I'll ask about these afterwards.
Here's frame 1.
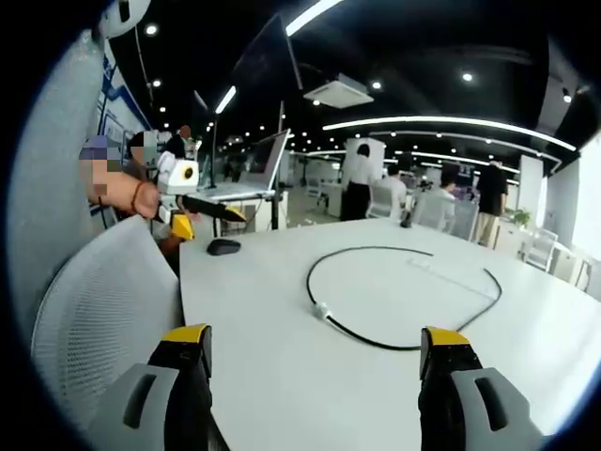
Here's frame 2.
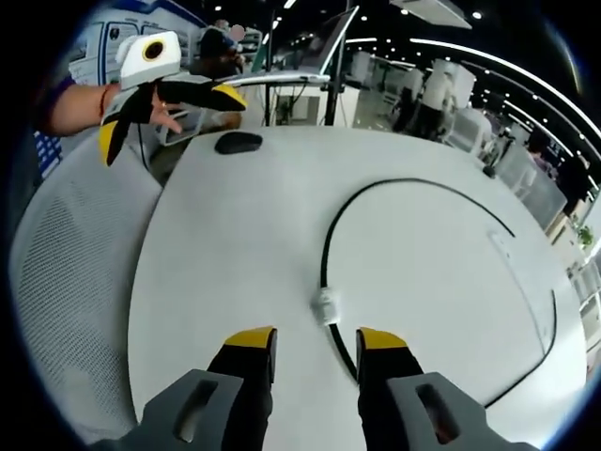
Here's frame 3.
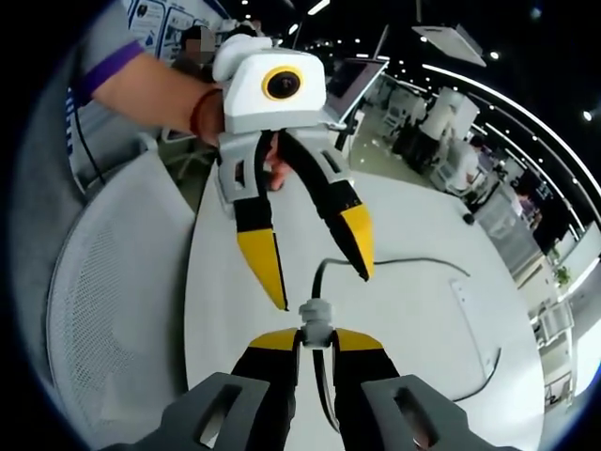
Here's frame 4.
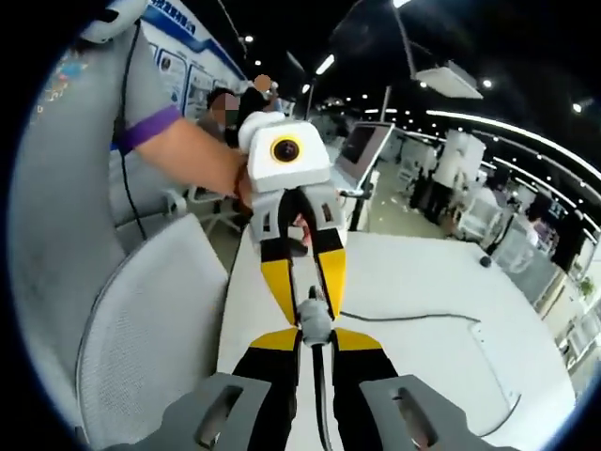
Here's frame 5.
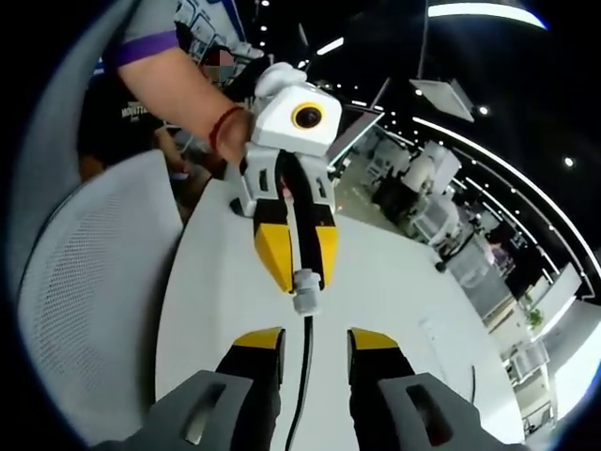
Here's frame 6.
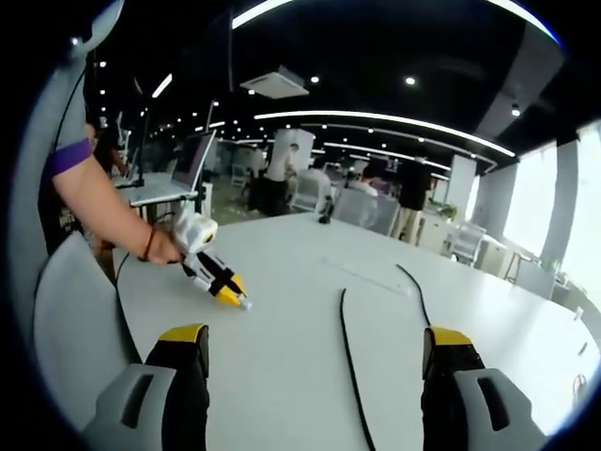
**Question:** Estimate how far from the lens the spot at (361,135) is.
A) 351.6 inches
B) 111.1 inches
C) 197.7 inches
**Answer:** C

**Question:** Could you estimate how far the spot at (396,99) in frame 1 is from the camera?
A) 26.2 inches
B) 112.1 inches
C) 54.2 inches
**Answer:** B

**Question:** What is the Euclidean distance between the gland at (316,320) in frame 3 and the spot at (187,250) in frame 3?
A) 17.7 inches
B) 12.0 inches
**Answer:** B

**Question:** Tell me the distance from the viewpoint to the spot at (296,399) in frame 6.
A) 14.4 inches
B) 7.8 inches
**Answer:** B

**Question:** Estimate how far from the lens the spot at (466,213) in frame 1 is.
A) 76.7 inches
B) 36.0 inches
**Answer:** B

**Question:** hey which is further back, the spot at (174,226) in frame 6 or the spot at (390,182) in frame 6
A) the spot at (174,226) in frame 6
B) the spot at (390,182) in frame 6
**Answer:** B

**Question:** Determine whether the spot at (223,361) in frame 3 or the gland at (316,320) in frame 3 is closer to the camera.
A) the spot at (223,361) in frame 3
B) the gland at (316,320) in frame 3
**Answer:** B

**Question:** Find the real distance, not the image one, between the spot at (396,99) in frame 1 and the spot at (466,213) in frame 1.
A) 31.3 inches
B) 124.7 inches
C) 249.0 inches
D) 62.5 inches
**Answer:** B

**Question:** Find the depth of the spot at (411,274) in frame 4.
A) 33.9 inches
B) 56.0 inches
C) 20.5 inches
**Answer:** C

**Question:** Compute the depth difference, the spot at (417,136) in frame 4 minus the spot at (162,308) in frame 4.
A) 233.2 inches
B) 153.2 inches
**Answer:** B

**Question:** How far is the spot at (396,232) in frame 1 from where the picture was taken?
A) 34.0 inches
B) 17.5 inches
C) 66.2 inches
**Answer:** A

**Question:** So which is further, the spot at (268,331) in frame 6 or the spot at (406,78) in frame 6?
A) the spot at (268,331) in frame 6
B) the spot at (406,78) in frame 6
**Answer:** B

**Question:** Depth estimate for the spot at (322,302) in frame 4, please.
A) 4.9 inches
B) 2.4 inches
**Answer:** A

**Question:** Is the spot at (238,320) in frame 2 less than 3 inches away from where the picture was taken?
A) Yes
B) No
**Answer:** B

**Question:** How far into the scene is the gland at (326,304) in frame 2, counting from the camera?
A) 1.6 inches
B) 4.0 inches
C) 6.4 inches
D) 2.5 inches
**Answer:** C

